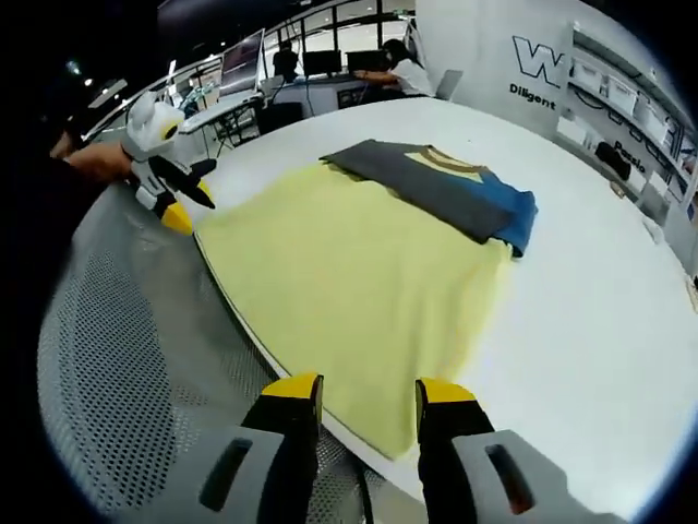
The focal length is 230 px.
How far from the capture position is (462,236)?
24.8 cm

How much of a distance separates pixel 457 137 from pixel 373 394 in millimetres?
594

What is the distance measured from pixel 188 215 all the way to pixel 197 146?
434.6 centimetres

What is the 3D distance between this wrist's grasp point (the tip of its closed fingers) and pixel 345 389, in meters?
0.048

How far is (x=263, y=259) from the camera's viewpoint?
0.786ft

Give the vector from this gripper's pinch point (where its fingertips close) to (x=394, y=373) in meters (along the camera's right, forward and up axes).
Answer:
(0.013, 0.035, -0.020)

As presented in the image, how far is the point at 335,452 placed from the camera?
127 mm

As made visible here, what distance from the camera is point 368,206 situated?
0.284 m

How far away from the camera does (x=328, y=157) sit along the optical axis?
35.7 centimetres

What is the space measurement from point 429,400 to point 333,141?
514mm

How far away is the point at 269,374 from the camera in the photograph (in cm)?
16.8

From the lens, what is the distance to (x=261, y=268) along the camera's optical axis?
9.13 inches

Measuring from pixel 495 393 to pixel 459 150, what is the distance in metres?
0.467

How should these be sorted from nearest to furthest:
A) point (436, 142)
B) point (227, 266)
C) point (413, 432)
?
point (413, 432) → point (227, 266) → point (436, 142)

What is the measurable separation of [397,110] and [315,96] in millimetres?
1791

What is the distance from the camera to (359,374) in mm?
164

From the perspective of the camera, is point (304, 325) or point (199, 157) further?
point (199, 157)

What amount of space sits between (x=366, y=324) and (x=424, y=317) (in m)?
0.050

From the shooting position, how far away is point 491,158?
1.312 ft

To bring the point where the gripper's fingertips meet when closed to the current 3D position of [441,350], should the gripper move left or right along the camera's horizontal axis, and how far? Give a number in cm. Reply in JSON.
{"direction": "right", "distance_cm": 5.2}

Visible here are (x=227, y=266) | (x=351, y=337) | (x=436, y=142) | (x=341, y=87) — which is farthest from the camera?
(x=341, y=87)

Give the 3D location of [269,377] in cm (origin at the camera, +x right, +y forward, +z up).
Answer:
(-7.6, 16.7, -8.5)

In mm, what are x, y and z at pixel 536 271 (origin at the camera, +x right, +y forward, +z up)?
(203, 214, 3)

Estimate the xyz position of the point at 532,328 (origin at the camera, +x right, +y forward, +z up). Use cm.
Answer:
(16.4, 17.4, -5.2)

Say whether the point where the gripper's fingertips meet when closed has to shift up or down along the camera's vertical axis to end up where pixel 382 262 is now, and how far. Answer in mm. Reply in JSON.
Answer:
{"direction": "up", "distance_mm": 67}

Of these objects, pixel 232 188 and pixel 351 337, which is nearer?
pixel 351 337
